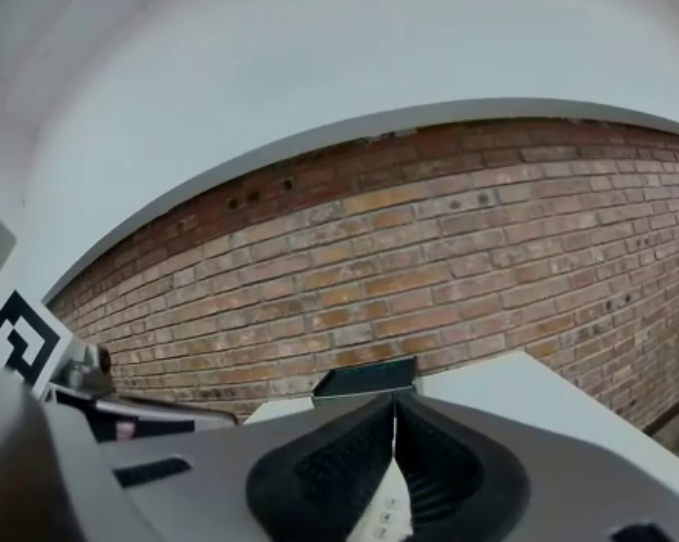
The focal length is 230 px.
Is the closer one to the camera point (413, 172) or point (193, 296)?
point (413, 172)

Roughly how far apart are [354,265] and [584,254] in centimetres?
71.3

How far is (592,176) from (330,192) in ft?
2.807

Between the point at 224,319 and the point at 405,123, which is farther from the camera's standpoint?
the point at 224,319

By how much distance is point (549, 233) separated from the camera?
19.49 inches

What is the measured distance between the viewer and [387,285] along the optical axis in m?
0.609

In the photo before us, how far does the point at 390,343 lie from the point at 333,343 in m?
0.160

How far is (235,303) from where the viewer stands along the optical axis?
0.724 meters

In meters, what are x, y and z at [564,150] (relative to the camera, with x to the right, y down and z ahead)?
(0.686, -0.406, 0.475)

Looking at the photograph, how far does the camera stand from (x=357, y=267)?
629mm

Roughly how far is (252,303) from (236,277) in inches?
3.76

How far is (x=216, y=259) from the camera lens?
0.744 m

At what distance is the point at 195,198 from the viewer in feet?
2.534

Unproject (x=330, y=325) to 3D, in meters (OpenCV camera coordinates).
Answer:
(-0.028, 0.152, 0.647)

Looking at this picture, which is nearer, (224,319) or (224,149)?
(224,149)

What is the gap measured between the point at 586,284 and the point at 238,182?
1147mm

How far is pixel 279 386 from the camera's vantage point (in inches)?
27.10

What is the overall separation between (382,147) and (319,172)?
0.634 feet

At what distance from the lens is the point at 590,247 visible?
455mm

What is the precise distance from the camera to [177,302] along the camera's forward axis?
2.597 ft

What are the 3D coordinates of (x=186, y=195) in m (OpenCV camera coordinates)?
(-0.487, -0.235, 0.685)
